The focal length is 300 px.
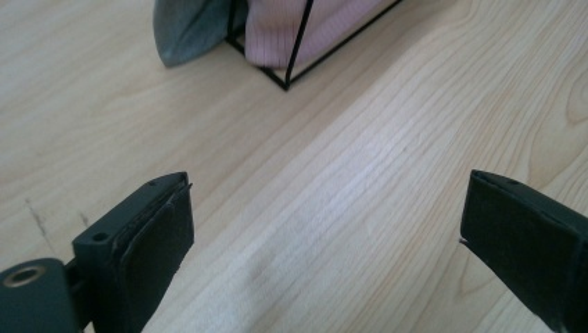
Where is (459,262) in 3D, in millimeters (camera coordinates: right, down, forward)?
(82, 48, 147)

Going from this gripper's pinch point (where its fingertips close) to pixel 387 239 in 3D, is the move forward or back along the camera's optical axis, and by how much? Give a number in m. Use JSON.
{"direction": "forward", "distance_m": 0.042}

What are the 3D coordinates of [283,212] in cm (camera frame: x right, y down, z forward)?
(-0.5, 2.6, 16.4)

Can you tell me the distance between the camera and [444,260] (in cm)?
14.8

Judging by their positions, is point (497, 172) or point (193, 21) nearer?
point (497, 172)

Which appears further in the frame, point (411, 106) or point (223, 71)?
point (223, 71)

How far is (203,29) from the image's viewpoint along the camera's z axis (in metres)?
0.211

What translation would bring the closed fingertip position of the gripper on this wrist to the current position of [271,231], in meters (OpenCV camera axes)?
(-0.022, 0.028, 0.047)

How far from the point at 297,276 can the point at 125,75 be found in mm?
184

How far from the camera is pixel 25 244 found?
16.5 centimetres

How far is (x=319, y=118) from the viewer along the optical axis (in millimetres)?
188

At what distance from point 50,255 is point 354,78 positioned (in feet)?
0.678

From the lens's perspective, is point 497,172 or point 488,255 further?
point 497,172

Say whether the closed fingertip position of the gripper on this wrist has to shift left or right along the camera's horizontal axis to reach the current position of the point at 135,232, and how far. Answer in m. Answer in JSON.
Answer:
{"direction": "left", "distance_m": 0.044}

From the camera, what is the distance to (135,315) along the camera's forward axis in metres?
0.063

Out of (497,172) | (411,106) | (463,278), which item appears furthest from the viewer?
(411,106)

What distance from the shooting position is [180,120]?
195 millimetres

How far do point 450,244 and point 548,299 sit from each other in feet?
0.283

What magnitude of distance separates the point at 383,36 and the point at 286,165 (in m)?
0.122

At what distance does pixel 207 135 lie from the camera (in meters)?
0.188

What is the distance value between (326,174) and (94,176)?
0.139 m

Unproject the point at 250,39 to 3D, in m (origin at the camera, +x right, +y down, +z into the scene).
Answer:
(-0.028, -0.082, 0.195)

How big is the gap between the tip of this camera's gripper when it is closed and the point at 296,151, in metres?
0.069

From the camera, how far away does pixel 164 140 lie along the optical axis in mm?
188

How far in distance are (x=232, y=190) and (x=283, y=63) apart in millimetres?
92

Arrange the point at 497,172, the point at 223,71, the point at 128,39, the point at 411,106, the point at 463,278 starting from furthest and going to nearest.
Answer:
the point at 128,39 → the point at 223,71 → the point at 411,106 → the point at 497,172 → the point at 463,278

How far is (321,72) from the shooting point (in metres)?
0.204
